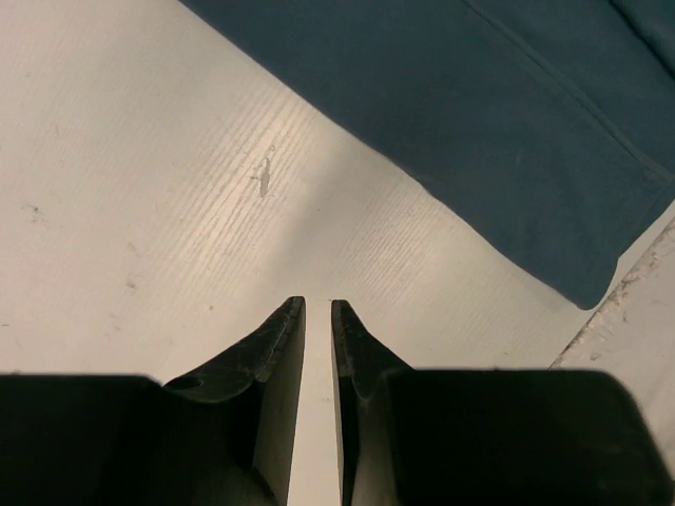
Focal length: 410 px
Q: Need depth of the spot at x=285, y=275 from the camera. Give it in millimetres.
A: The camera is 322mm from the spot at x=285, y=275.
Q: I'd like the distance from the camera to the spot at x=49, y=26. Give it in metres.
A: 0.273m from the camera.
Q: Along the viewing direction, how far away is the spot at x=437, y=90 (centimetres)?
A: It's about 29.4cm away.
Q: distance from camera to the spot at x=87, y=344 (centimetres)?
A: I'd say 32.5cm.
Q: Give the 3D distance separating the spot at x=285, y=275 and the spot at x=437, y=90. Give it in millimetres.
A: That's roughly 177mm.
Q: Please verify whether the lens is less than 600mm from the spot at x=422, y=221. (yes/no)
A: yes
